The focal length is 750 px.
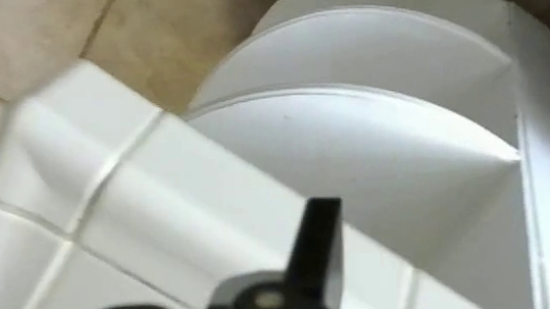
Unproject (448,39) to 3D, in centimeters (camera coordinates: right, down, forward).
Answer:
(19.9, -13.3, 84.2)

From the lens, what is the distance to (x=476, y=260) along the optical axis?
598 mm

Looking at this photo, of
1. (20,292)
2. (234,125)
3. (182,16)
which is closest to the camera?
(20,292)

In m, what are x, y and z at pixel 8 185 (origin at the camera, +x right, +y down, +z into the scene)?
(-0.118, 0.014, 0.365)

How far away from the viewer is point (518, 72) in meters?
0.811

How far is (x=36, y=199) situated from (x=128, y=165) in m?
0.049

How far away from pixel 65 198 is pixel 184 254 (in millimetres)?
59

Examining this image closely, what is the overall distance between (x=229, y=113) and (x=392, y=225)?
184 mm

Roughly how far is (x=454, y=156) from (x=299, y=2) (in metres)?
0.476

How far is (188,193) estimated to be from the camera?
35.4cm

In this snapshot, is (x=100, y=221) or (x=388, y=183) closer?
(x=100, y=221)

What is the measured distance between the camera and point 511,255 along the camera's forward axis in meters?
0.548

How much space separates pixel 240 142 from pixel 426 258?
0.205 metres

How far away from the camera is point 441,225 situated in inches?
27.12

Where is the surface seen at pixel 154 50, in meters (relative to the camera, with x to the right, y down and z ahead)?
(-0.204, -0.182, 1.357)

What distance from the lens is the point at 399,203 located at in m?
0.688

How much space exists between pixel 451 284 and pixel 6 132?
1.269 feet

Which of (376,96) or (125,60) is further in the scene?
(125,60)

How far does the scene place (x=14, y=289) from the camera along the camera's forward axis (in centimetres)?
40.1

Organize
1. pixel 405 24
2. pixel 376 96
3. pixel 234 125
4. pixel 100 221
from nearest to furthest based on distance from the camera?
pixel 100 221 → pixel 376 96 → pixel 234 125 → pixel 405 24

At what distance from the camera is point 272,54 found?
2.987 ft

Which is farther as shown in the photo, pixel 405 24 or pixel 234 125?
pixel 405 24

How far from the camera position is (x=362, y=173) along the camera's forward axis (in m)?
0.683
